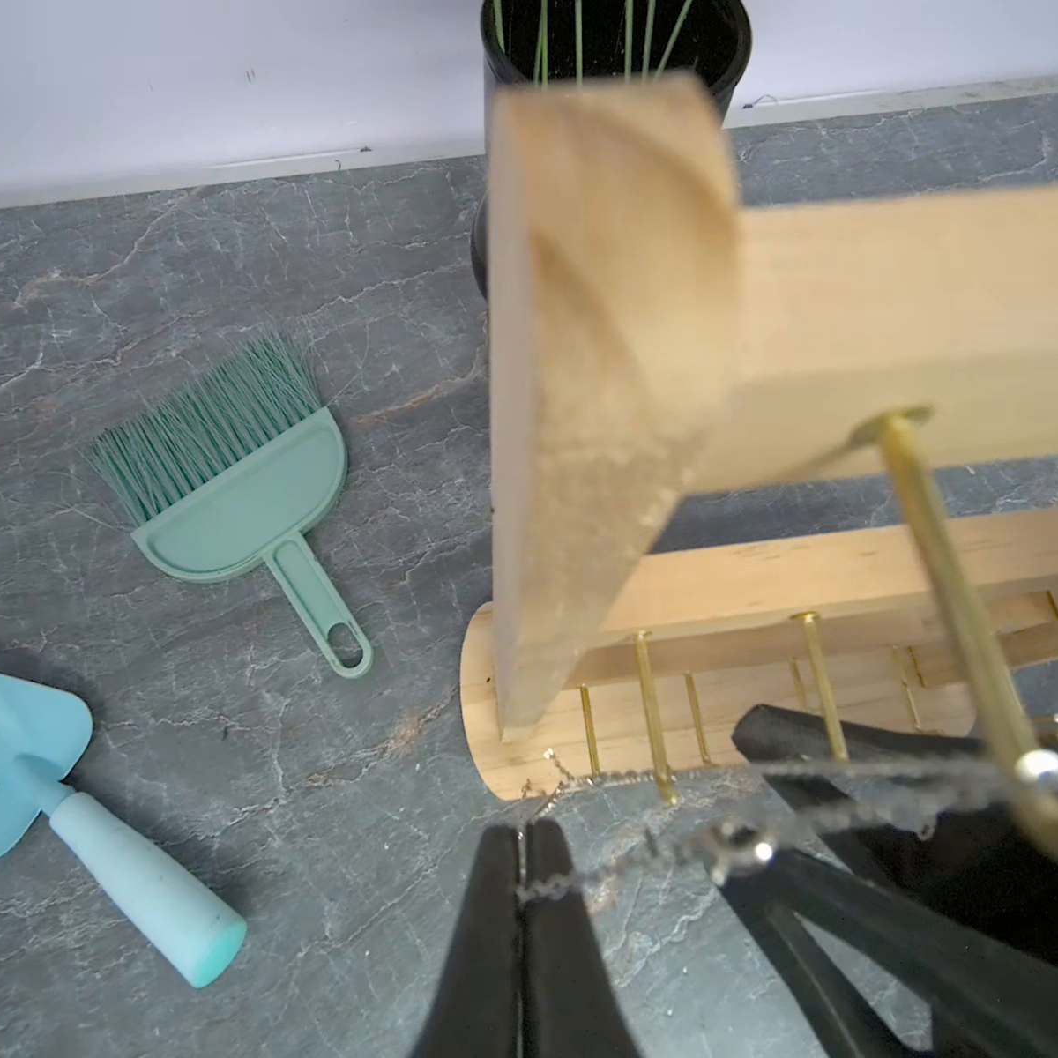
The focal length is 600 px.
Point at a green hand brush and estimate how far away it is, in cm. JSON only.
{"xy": [236, 476], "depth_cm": 33.1}
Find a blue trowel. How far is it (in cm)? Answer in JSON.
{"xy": [19, 780], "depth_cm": 27.8}
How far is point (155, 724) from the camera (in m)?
0.293
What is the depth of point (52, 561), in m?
0.322
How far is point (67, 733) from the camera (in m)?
0.286
